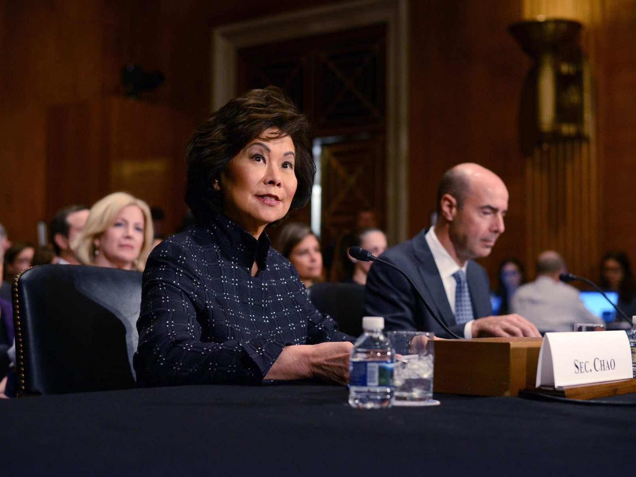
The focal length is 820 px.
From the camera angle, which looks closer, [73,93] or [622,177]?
[622,177]

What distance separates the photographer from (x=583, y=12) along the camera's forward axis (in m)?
6.80

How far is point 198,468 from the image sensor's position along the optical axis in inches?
30.1

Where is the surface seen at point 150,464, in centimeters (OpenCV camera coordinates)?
(-16, 21, 77)

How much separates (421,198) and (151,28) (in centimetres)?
390

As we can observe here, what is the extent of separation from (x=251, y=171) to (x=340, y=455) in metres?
1.15

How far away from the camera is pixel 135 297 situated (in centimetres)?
201

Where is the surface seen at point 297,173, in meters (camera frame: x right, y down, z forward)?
(-0.05, -0.17, 2.12)

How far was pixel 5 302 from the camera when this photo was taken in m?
4.13

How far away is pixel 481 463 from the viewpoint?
805mm

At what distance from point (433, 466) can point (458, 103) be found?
6813mm

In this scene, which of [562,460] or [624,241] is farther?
[624,241]

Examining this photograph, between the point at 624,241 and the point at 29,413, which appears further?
the point at 624,241

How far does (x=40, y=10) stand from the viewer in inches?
343

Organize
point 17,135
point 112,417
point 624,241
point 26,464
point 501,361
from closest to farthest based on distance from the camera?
point 26,464 < point 112,417 < point 501,361 < point 624,241 < point 17,135

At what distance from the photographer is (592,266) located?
664 cm

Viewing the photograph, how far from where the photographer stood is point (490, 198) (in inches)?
119

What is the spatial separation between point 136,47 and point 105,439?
894cm

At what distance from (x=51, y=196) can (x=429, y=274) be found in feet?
21.3

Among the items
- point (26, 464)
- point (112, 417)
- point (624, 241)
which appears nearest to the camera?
point (26, 464)

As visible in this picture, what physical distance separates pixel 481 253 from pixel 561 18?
4.22m

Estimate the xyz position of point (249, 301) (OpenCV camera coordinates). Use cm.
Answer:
(-16, 14, 186)

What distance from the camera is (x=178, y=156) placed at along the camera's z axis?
8985mm
